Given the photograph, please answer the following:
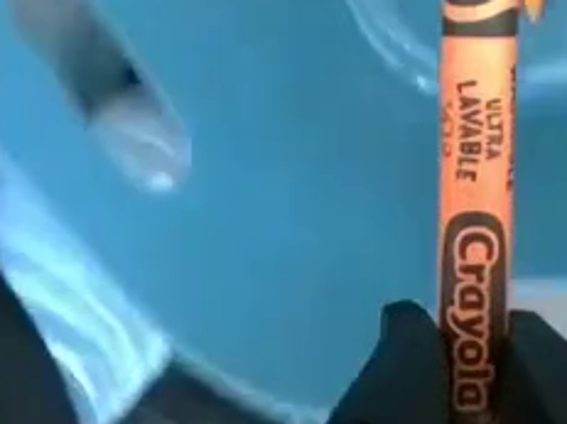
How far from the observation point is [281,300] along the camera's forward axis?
24.0 centimetres

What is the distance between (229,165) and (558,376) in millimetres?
163

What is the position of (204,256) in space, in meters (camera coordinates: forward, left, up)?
(0.229, 0.021, -0.012)

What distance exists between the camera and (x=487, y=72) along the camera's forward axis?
87 mm

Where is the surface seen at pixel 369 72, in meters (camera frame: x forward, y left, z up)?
(0.265, -0.029, 0.047)

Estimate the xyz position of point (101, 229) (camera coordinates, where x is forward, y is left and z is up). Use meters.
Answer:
(0.211, 0.045, -0.004)

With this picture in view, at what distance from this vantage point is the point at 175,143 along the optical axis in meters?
0.223

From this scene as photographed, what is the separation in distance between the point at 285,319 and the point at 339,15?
0.099m

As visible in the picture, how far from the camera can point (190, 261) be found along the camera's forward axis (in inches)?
8.91

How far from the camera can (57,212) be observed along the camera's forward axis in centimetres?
20.4

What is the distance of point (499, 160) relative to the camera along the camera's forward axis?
0.089m

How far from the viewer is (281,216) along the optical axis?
243mm

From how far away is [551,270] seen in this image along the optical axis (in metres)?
0.200

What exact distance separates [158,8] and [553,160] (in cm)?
11.9

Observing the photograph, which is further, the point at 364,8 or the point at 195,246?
the point at 364,8

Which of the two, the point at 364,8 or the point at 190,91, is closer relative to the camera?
the point at 190,91

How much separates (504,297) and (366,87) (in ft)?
0.585

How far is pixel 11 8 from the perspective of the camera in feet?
0.632

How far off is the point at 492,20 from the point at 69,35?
5.63 inches

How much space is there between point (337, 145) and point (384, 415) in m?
0.188
